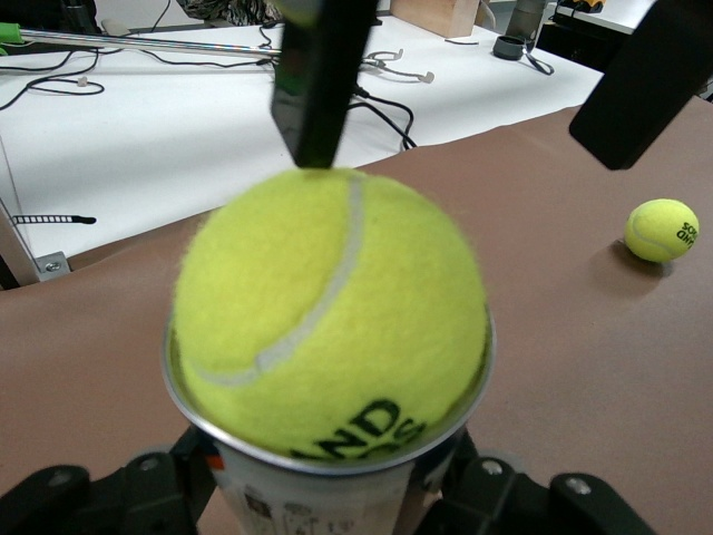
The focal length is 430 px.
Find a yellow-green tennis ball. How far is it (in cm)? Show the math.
Location: (662, 227)
Opposite edges: (661, 198), (661, 261)
Apparent size = 261 - 198 = 63 px
True size: about 6.6 cm
Depth = focal length * true size / apparent size = 430 * 6.6 / 63 = 45.0 cm
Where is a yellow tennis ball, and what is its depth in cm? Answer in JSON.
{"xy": [330, 314], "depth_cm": 8.3}
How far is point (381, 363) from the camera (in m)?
0.084
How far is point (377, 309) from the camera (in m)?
0.084
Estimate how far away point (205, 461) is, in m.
0.130
